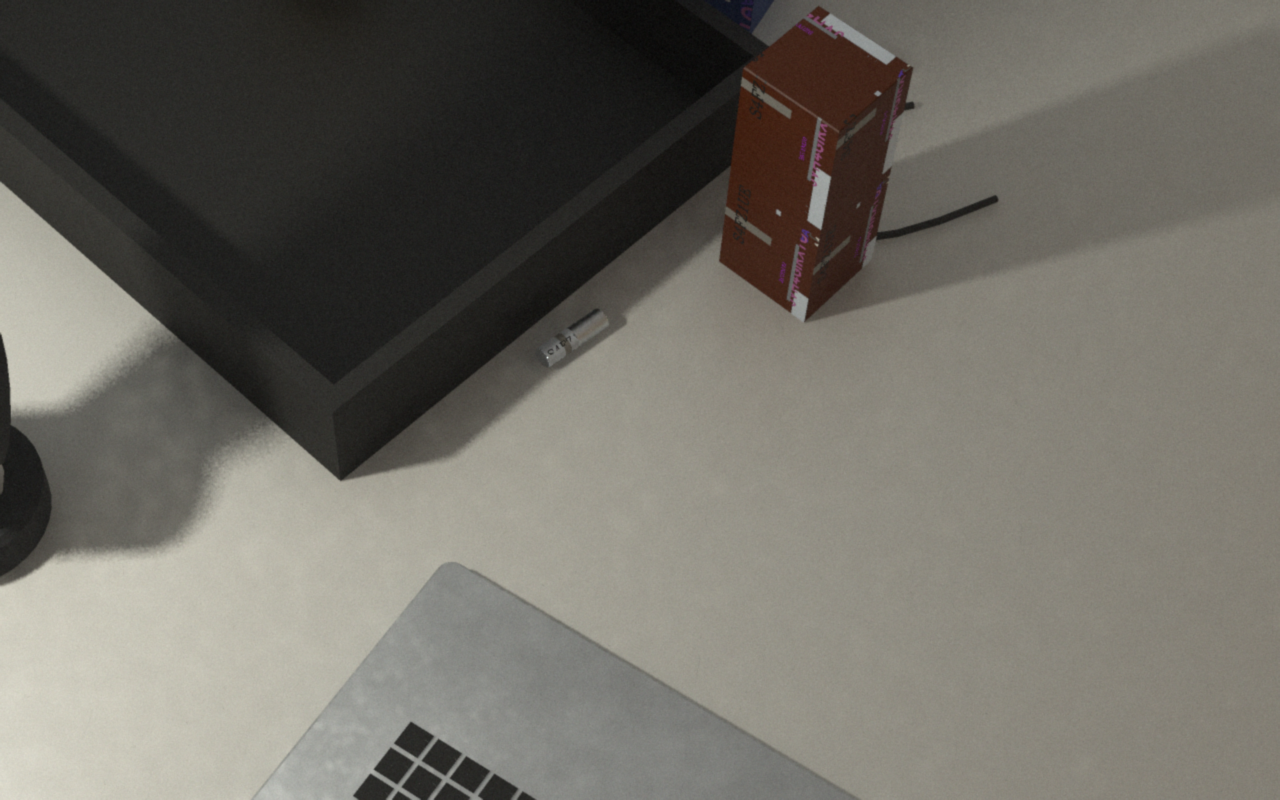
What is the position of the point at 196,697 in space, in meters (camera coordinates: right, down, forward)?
(-0.253, 0.169, 1.249)

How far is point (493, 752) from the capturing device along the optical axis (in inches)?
48.26

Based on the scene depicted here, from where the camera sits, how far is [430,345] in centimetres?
131.5

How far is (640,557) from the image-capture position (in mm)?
1315

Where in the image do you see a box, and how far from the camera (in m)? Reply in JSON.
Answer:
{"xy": [812, 161], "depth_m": 1.300}

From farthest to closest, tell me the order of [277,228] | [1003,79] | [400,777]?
1. [1003,79]
2. [277,228]
3. [400,777]

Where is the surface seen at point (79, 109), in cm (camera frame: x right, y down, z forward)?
(-38.0, -19.7, 148.7)

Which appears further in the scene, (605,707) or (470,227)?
(470,227)

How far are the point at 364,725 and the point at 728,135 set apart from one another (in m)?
0.474

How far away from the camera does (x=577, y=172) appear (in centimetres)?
147.7

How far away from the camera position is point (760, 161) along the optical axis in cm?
133.7

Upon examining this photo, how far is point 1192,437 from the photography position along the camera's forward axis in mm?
1383

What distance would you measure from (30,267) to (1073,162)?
70.1cm

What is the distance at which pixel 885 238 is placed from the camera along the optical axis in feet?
4.784

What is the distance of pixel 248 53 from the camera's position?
4.996ft

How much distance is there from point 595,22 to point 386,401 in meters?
0.379

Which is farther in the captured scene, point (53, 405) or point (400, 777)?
point (53, 405)

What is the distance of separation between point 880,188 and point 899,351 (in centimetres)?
10.7
